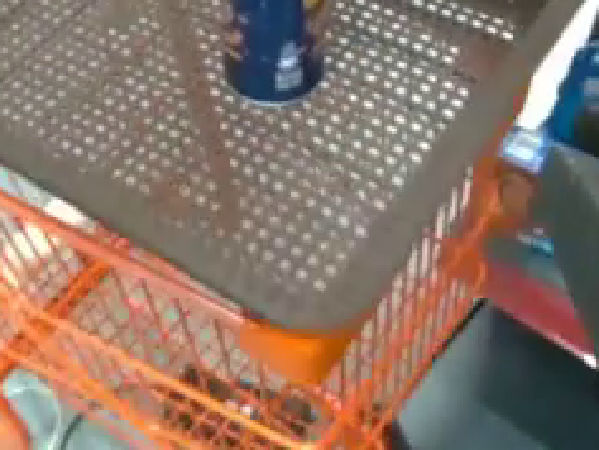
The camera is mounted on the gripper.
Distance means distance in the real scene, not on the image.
* **point (228,66) distance from point (104,11):** 12.2 centimeters
* **straight-line distance point (466,66) to point (195,127):** 17.9 centimeters
* **straight-line distance point (322,135) to point (564,448):** 81.4 centimeters
* **depth separation point (228,66) to point (564,448):** 65.3 centimeters
